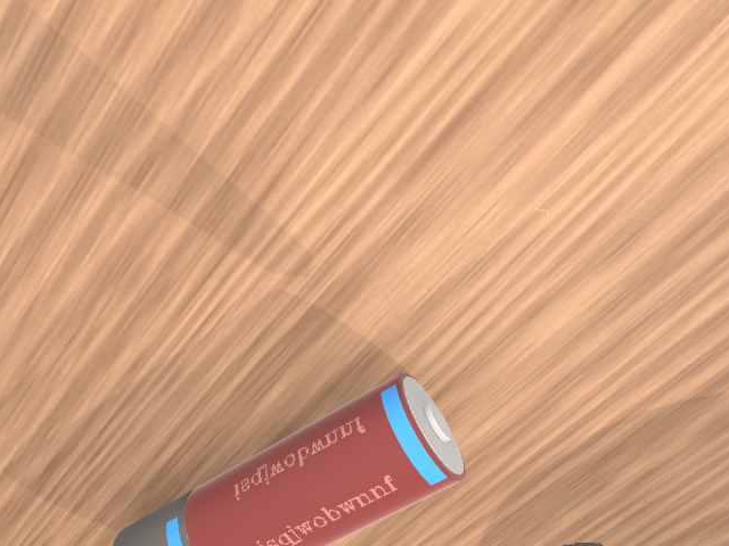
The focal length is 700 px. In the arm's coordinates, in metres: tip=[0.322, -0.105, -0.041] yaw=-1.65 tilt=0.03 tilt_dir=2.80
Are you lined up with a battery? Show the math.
Battery: at (319, 478)
Spot straight below the gripper: (275, 391)
Gap right in the picture ≈ 0.008 m
Gap up in the picture ≈ -0.003 m
Picture right, in the arm's axes = (cos(yaw), sin(yaw)) = (cos(-1.65), sin(-1.65)) = (-0.079, -0.997)
Picture up, in the arm's axes = (-sin(yaw), cos(yaw)) = (0.997, -0.079)
Move = gap right * picture right + gap up * picture up = 0.008 * (-0.079, -0.997) + (-0.003) * (0.997, -0.079) = (-0.004, -0.008) m
Goal = tip + move = (0.322, -0.105) + (-0.004, -0.008) = (0.318, -0.113) m
Length of the move = sqrt((-0.004)^2 + (-0.008)^2) = 0.009 m
Lined up (within 0.02 m)? 0.009 < 0.02, so yes
